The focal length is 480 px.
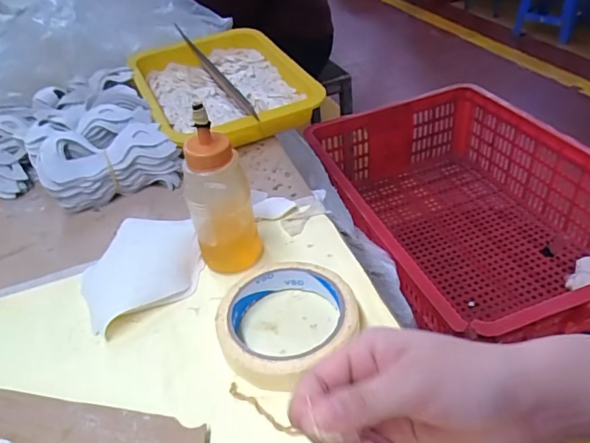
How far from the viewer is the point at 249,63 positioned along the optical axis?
2.152ft

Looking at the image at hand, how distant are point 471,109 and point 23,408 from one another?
3.352ft

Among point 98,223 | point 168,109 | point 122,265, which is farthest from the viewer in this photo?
point 168,109

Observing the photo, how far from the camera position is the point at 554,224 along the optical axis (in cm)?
92.6

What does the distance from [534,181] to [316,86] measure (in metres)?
0.598

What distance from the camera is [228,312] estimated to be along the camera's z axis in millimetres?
343

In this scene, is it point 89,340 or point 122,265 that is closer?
point 89,340

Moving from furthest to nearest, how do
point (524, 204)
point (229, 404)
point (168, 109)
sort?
point (524, 204) > point (168, 109) > point (229, 404)

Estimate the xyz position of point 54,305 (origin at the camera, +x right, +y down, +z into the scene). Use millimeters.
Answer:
(-197, 69, 394)

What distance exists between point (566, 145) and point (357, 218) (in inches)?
16.17

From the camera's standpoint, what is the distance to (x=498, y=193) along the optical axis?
1.032 m

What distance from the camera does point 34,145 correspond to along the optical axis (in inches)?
19.93

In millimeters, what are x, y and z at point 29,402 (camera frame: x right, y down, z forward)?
(-176, 120, 318)

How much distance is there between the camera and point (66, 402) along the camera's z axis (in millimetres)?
315

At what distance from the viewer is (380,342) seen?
25.4cm

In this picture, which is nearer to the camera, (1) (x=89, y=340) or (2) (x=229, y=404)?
(2) (x=229, y=404)

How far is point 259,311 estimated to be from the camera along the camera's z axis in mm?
365

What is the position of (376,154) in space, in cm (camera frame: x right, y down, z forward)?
(18.4, -15.1, 108.7)

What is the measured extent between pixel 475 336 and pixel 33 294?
47.8cm

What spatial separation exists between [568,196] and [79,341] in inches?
33.59

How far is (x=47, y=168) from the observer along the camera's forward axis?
18.31 inches

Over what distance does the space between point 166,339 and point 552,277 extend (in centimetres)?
72.7

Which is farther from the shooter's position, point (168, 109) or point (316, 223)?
point (168, 109)
